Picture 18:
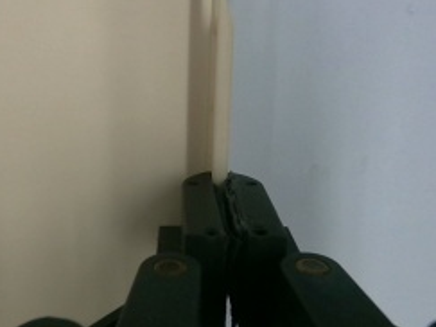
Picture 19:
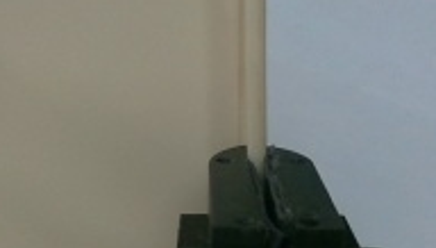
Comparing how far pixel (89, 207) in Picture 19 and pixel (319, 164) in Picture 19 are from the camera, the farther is pixel (319, 164) in Picture 19.
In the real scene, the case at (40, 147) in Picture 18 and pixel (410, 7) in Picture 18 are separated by 127 millimeters, point to point.
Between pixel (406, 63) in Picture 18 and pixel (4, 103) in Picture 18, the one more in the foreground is pixel (4, 103) in Picture 18.
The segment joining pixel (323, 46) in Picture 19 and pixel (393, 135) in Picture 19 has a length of 77 millimeters.
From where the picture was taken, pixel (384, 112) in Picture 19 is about 243 millimeters away.
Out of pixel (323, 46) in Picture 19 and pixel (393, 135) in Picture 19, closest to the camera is pixel (393, 135) in Picture 19.
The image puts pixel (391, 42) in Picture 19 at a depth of 284 millimeters.
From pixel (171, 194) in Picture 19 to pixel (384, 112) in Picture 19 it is 172 millimeters.
